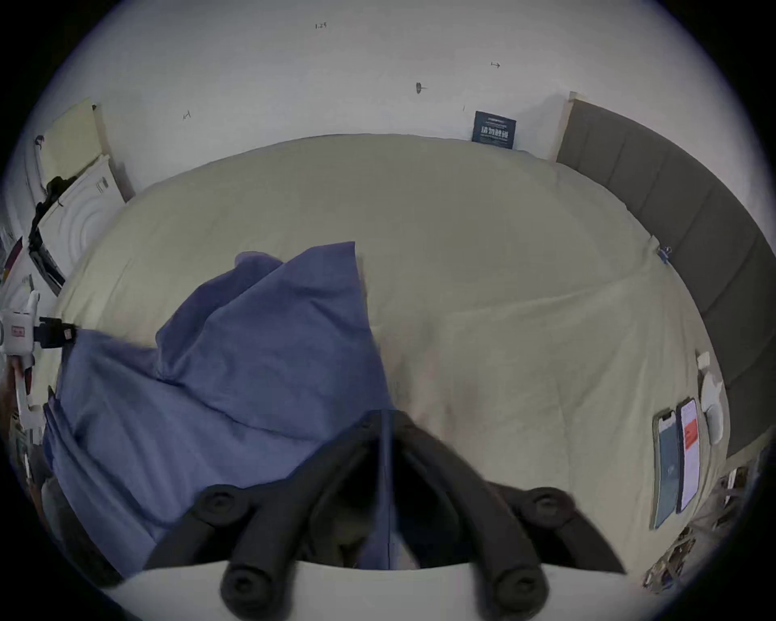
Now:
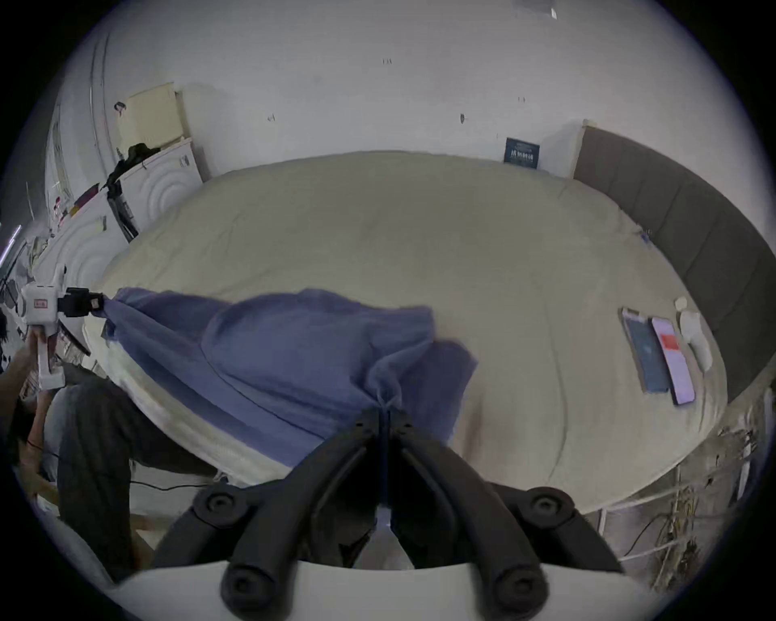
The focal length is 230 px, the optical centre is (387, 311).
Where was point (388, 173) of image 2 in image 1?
[305, 176]
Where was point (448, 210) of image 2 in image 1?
[390, 266]
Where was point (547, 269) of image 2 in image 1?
[574, 413]
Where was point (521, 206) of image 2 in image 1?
[518, 230]
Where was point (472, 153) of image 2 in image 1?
[432, 130]
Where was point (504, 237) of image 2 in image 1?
[501, 338]
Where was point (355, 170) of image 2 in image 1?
[264, 175]
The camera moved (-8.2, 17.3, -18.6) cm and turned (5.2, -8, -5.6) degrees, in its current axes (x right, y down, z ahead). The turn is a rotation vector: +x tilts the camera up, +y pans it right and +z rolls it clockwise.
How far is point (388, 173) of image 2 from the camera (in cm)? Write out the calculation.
In image 1: (305, 176)
Lens distortion: too large to triangulate
Depth ≈ 60.4 cm
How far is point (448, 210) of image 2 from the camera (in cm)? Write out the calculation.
In image 1: (390, 266)
Lens distortion: too large to triangulate
Depth ≈ 41.0 cm
